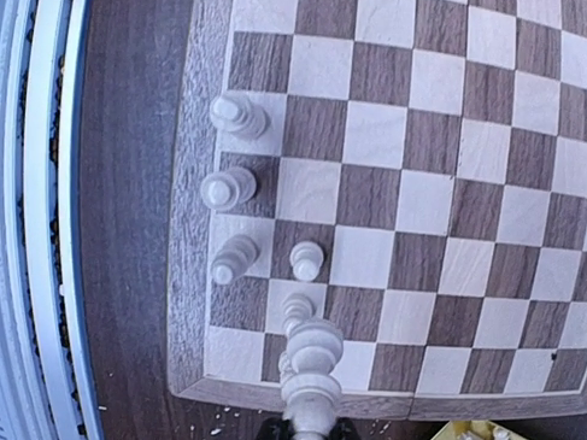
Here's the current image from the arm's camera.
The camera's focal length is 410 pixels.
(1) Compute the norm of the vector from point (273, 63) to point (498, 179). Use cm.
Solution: 12.8 centimetres.
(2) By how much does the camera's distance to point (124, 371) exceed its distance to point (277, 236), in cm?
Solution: 4.4 centimetres.
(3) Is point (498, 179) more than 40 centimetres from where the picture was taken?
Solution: Nope.
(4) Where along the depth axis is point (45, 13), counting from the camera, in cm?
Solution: 21.0 centimetres.
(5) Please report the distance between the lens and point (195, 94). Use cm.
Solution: 19.4 centimetres.
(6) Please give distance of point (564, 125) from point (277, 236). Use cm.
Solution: 16.7 centimetres.
